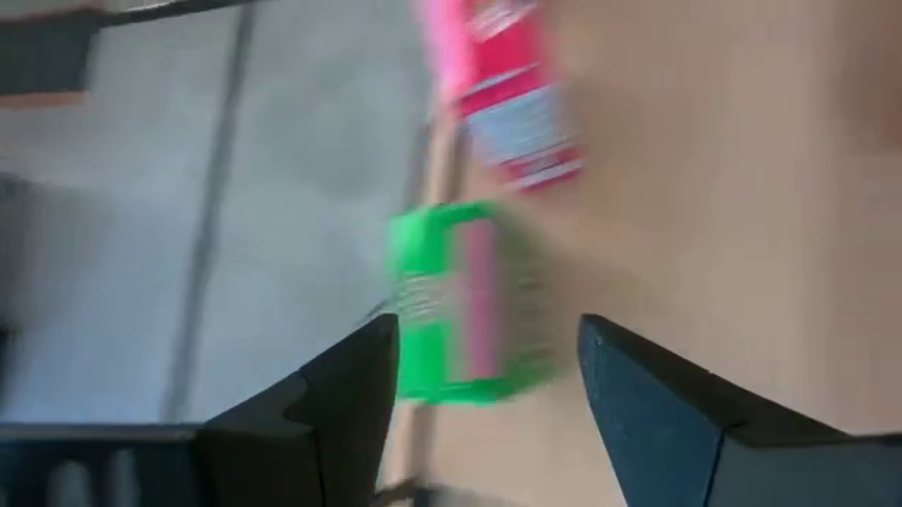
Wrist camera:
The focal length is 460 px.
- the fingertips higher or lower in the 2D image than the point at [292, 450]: higher
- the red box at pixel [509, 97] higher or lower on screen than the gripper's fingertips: higher
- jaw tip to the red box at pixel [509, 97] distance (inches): 3.9
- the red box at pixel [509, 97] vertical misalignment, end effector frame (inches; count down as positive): -2.1
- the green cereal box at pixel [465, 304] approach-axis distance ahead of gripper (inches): 1.8
